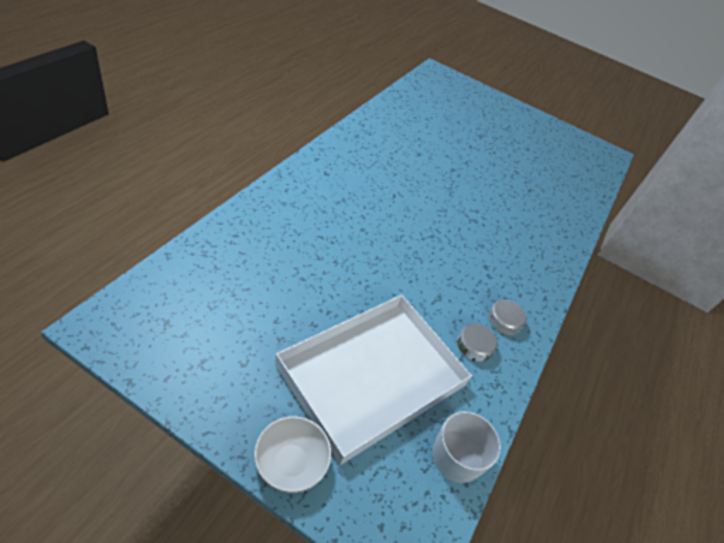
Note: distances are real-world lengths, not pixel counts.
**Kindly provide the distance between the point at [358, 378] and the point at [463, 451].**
about 250 millimetres

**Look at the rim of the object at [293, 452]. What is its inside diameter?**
about 127 millimetres

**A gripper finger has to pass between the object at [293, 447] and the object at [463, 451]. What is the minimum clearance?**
about 199 millimetres

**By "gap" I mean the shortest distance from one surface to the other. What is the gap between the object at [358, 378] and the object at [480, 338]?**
about 47 millimetres

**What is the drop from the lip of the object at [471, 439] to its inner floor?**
about 72 millimetres

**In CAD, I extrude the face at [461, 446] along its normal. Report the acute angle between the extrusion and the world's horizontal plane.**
about 90 degrees

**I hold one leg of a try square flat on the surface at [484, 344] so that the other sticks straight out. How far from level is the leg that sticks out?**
about 89 degrees

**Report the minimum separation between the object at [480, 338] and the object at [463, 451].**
about 176 millimetres

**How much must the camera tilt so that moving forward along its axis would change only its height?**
about 43 degrees

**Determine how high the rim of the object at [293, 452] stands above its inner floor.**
about 39 millimetres

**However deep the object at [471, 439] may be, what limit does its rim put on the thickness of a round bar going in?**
about 106 millimetres

